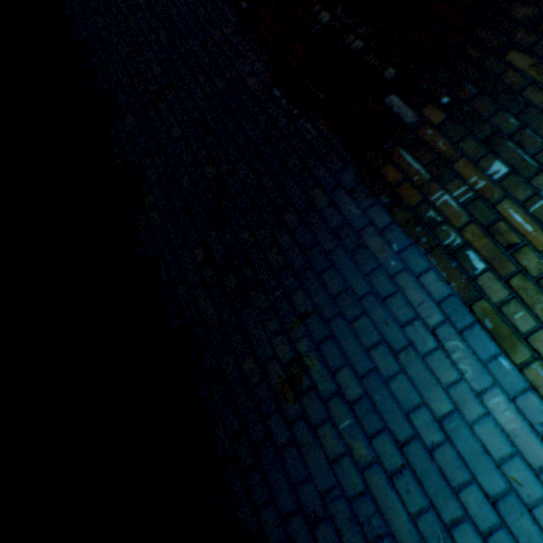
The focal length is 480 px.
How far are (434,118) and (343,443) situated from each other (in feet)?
5.43

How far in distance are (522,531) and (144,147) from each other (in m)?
3.09

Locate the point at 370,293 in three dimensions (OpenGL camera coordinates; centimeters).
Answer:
(47, -10, -223)

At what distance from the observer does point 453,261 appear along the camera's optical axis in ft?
6.90

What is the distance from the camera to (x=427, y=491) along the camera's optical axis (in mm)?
1824

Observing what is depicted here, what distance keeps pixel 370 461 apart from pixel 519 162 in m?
1.47

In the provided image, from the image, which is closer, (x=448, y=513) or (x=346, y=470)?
(x=448, y=513)

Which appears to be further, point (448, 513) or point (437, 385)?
point (437, 385)

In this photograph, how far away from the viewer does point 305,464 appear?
6.76 ft

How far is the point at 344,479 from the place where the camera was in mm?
1971

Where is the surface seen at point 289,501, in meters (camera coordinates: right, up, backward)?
(0.08, -0.94, -2.03)

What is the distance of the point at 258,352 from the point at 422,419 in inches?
32.5

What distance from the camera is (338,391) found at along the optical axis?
2121 mm

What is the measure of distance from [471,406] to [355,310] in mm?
635

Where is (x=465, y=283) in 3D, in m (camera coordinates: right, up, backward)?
(0.85, -0.05, -2.04)

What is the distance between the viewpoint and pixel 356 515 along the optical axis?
1901 mm

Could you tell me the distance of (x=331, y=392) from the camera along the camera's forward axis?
2.13 m

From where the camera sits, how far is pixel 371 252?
2.31 meters

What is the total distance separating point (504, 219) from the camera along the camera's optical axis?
6.75ft

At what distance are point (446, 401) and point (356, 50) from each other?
214 cm
